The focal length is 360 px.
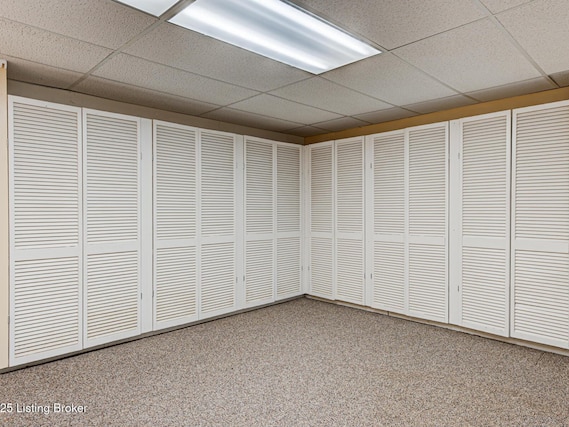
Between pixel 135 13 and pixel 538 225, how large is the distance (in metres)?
3.61

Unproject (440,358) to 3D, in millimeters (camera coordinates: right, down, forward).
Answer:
(1382, 1283, 3164)

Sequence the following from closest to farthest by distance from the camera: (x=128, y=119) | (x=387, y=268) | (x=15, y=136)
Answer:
(x=15, y=136), (x=128, y=119), (x=387, y=268)

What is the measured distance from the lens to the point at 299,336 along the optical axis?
3776 millimetres

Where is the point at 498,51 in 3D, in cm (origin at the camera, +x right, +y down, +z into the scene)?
(152, -115, 252)

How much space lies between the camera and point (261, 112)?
421 centimetres

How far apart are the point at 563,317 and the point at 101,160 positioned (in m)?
4.45

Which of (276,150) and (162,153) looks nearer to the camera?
(162,153)

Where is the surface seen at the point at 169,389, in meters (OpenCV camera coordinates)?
(-0.85, 1.30, 2.70)

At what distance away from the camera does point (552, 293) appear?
3174 millimetres

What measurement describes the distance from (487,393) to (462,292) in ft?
4.48

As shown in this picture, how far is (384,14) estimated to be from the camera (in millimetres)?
2063

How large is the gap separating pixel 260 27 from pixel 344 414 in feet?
8.23

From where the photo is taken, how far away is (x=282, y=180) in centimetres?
516

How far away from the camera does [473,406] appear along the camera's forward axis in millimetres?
2384

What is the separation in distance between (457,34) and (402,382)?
249cm

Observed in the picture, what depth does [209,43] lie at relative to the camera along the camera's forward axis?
8.02 feet

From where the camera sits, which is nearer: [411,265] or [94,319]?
[94,319]

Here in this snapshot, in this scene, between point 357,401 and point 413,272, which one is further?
point 413,272

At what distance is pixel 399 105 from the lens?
3905 mm

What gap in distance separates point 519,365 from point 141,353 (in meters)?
3.32

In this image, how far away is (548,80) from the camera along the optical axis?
3093mm

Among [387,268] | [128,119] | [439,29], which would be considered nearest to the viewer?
[439,29]
